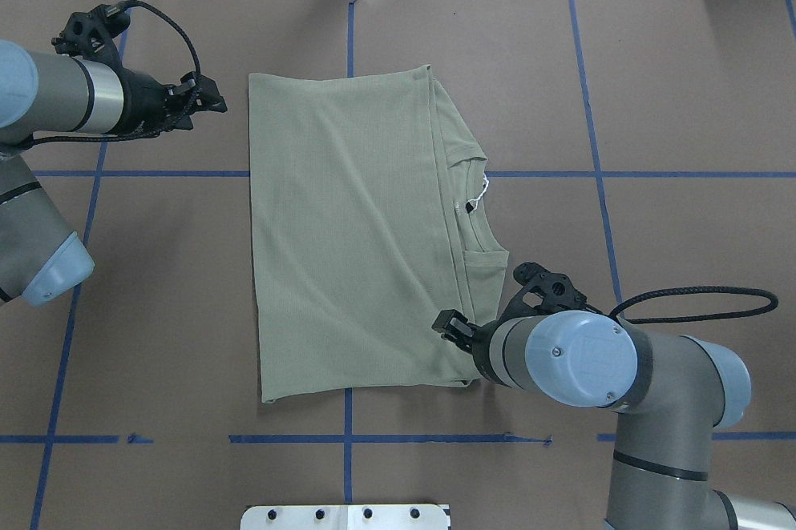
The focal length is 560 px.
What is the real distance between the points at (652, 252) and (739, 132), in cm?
28.1
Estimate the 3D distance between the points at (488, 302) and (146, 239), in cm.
52.4
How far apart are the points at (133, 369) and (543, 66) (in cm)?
82.4
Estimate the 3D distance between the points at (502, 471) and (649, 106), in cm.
64.4
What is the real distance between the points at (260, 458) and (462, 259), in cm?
40.0
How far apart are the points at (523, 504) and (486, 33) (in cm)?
76.4
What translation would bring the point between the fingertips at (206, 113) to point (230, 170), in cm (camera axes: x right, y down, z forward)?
0.3, 6.2, 12.6
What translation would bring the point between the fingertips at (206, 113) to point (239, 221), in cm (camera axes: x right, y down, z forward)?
2.5, 14.6, 9.3
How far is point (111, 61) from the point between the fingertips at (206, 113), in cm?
18.4
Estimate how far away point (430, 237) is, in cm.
85.2
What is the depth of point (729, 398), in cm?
47.4
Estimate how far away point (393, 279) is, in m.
0.829
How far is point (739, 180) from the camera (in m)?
0.900
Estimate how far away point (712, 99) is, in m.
0.953
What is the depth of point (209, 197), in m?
0.886
